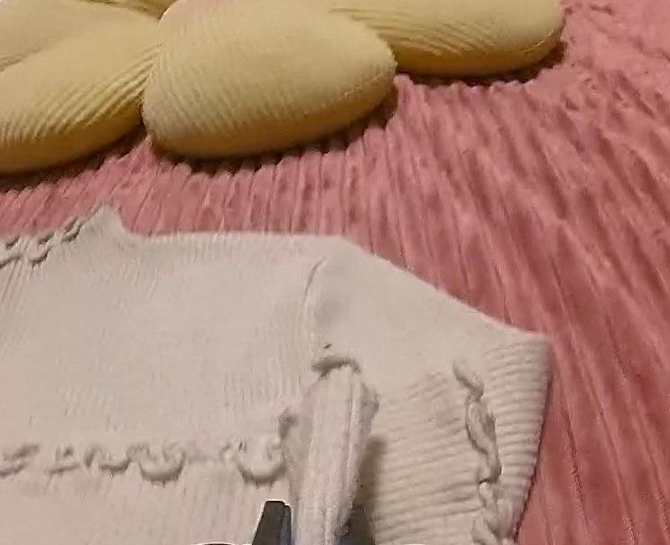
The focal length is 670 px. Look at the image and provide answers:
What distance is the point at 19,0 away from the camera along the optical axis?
537 millimetres

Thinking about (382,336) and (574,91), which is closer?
(382,336)

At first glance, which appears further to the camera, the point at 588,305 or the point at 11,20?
the point at 11,20

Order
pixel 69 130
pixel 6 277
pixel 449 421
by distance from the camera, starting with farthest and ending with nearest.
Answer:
pixel 69 130, pixel 6 277, pixel 449 421

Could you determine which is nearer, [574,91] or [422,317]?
[422,317]

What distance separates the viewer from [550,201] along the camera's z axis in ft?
0.957

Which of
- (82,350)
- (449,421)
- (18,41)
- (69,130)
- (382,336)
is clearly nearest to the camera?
(449,421)

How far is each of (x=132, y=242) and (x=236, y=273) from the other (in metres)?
0.068

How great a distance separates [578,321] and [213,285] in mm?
140

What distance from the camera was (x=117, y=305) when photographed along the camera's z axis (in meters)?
0.274

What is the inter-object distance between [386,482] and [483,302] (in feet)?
0.323

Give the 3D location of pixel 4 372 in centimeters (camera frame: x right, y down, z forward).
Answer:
(-13.4, 3.8, 24.8)

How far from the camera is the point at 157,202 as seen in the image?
344 mm

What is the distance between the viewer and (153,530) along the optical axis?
176 mm

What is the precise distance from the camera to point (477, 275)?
252 millimetres

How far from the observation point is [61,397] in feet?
0.758

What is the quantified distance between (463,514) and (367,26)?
0.346m

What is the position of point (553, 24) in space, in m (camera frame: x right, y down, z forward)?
(0.149, -0.172, 0.424)

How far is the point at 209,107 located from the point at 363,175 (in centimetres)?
10.0

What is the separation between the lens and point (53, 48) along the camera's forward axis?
0.438 m

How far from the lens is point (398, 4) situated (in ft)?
1.373

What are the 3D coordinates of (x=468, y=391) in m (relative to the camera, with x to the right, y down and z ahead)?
(0.036, 0.032, 0.179)
